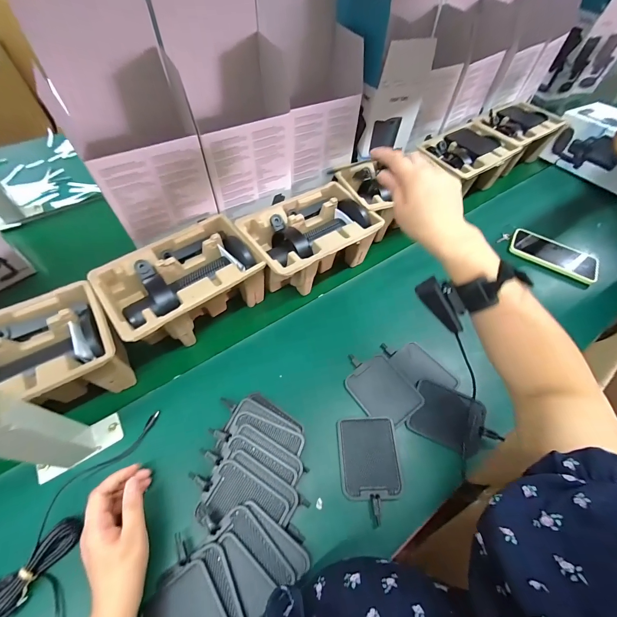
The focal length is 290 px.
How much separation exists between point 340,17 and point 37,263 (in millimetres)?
799

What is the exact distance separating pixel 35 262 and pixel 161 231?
0.405m

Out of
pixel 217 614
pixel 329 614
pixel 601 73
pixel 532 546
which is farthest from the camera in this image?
pixel 601 73

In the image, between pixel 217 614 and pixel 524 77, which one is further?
pixel 524 77

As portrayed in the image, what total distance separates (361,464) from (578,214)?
81.2cm

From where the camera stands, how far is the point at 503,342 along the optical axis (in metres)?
0.316

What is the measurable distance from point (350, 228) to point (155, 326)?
337 mm

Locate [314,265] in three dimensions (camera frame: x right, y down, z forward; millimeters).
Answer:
(10, -72, 496)

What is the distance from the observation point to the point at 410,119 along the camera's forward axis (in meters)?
0.601

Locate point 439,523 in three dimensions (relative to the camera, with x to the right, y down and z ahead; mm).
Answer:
(155, 255, 347)

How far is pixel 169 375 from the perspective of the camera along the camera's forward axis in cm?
49.0

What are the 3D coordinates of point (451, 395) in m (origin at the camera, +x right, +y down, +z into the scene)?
(0.210, 0.127, 0.431)

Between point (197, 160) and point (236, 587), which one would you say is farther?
point (197, 160)

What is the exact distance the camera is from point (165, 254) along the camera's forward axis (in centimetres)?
46.9

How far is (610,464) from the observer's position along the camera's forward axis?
20.7 cm

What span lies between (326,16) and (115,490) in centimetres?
75.6

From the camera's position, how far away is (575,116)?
0.786m

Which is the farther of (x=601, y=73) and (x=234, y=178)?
(x=601, y=73)

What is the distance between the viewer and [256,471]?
366 millimetres

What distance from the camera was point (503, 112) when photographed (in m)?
0.800

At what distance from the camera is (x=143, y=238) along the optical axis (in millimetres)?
484

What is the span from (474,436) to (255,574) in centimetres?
32.3

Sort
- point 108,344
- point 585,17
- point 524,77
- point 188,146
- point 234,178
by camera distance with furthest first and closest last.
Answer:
point 585,17, point 524,77, point 234,178, point 188,146, point 108,344
